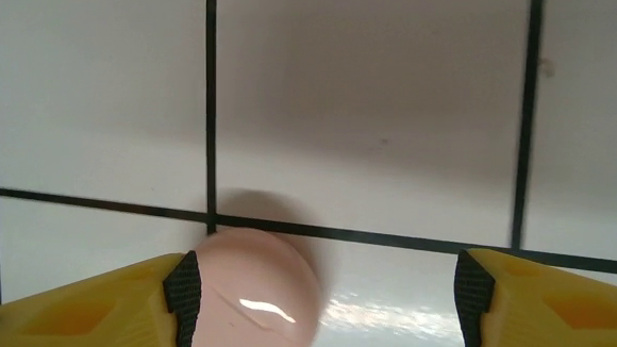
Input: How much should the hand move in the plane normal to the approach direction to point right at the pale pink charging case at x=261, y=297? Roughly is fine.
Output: left: 0.02 m and down: 0.03 m
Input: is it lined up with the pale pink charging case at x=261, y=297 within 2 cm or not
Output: nope
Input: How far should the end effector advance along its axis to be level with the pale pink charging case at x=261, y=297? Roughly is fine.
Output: 0.02 m
